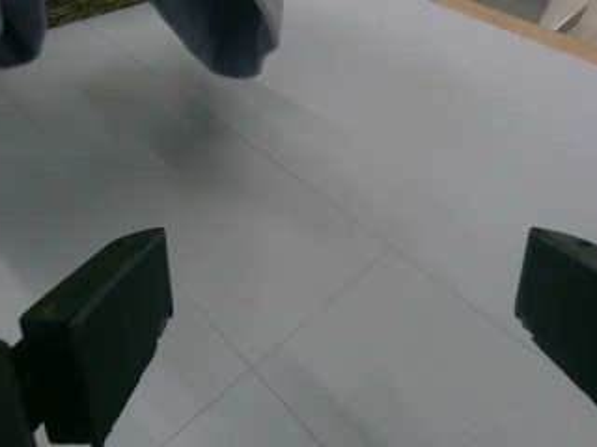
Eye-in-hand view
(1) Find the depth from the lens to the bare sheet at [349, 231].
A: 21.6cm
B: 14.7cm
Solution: A
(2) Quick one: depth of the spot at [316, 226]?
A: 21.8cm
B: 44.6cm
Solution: A
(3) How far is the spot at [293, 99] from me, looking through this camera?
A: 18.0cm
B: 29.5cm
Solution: B
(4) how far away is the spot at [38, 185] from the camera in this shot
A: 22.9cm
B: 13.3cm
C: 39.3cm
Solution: A
